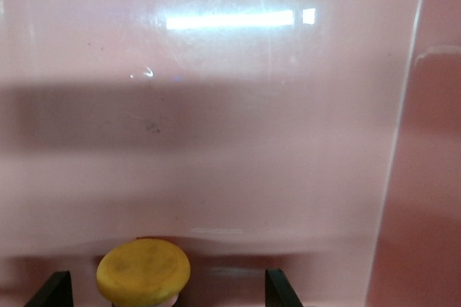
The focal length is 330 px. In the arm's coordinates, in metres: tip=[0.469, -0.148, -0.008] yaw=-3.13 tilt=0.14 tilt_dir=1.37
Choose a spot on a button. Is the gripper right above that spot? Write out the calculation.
Button: at (143, 273)
Where the gripper would land: (169, 276)
Offset right in the image ≈ -0.009 m
Offset up in the image ≈ 0.016 m
Image right, in the arm's axes = (cos(yaw), sin(yaw)) = (cos(-3.13), sin(-3.13)) = (-1.000, -0.012)
Image up, in the arm's axes = (-sin(yaw), cos(yaw)) = (0.012, -1.000)
Move = offset right × image right + offset up × image up = -0.009 × (-1.000, -0.012) + 0.016 × (0.012, -1.000) = (0.009, -0.016) m
New position = tip + move = (0.469, -0.148) + (0.009, -0.016) = (0.478, -0.164) m
Length of the move = √(0.009² + (-0.016)²) = 0.018 m
Lined up (within 0.02 m)? 0.018 < 0.02, so yes
